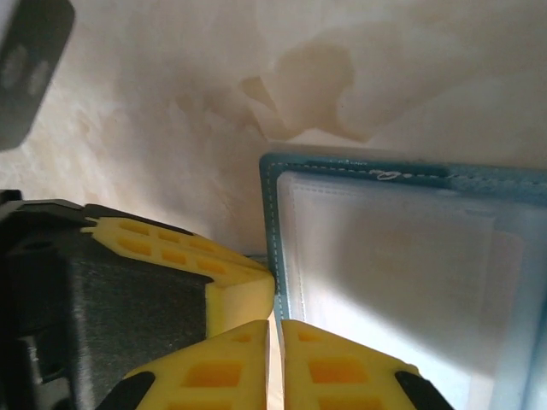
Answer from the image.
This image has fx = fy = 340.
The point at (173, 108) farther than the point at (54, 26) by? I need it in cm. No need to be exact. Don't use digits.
five centimetres
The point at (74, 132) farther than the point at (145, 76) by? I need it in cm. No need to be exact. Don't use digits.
six centimetres
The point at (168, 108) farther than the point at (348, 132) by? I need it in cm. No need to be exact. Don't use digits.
four centimetres
